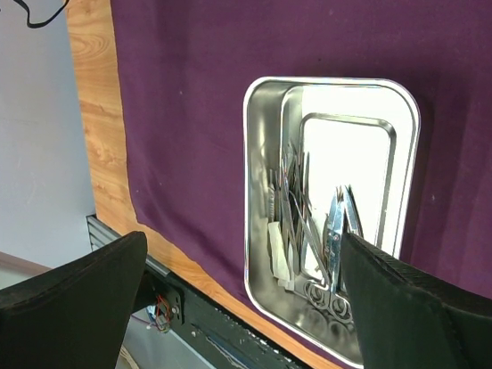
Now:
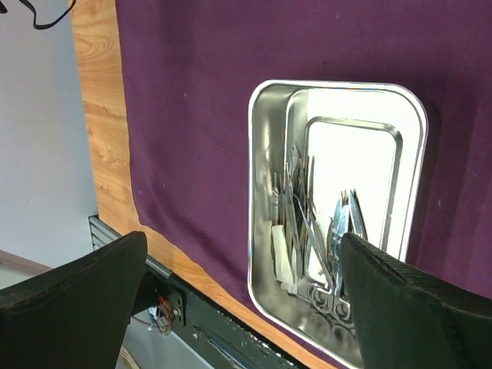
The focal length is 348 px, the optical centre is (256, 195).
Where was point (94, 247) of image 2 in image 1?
[93, 246]
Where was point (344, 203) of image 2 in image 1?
[339, 199]
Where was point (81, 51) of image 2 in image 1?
[77, 50]
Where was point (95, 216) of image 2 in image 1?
[93, 215]
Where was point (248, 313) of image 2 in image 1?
[245, 310]
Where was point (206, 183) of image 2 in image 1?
[202, 181]
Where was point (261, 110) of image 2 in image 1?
[256, 107]
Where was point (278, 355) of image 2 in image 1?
[276, 351]
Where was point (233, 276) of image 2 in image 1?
[230, 274]
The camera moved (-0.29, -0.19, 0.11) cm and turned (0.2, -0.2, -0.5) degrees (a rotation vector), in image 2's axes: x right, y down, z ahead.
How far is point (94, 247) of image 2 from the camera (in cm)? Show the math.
In image 1: (93, 246)
Lens distortion: small
Without the rotation = (93, 246) rotated by (-0.2, 0.2, 0.5) degrees = (94, 246)
Shift in y = 246 - 247 = -1 px, too small to triangulate
Depth ≈ 86.6 cm
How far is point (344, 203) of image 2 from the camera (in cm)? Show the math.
In image 1: (339, 199)
Lens distortion: small
Without the rotation = (339, 199) rotated by (-0.2, 0.2, 0.5) degrees = (340, 201)
Shift in x = 340 - 344 = -4 px, too small to triangulate
Depth ≈ 31.8 cm
